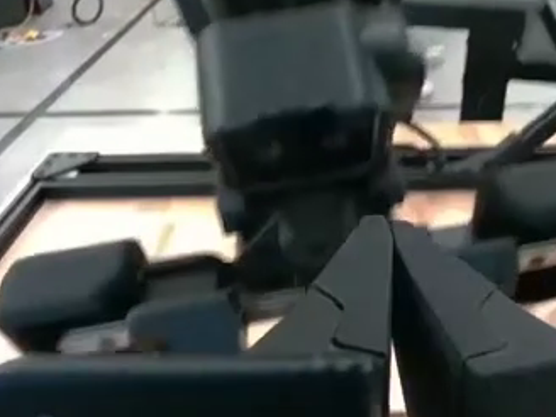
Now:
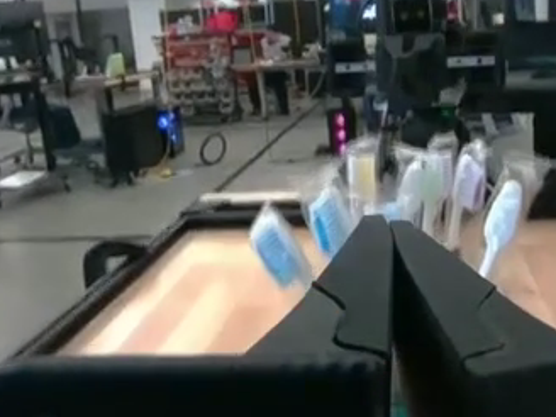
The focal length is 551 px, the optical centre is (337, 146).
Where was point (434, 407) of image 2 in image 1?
on the gripper
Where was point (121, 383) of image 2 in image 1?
on the gripper
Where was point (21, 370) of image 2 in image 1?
on the gripper
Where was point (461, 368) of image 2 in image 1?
on the gripper
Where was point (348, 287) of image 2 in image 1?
on the gripper
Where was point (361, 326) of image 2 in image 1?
on the gripper
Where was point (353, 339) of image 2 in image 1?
on the gripper
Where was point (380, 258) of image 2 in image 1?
on the gripper
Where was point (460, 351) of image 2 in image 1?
on the gripper
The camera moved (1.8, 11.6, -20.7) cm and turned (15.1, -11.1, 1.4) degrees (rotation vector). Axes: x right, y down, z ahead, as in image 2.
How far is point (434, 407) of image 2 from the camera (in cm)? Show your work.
Match in image 1: it moves with the camera, so can't triangulate
Estimated depth ~ 7.3 cm
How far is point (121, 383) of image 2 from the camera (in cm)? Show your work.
Match in image 1: it moves with the camera, so can't triangulate
Estimated depth ~ 3.5 cm
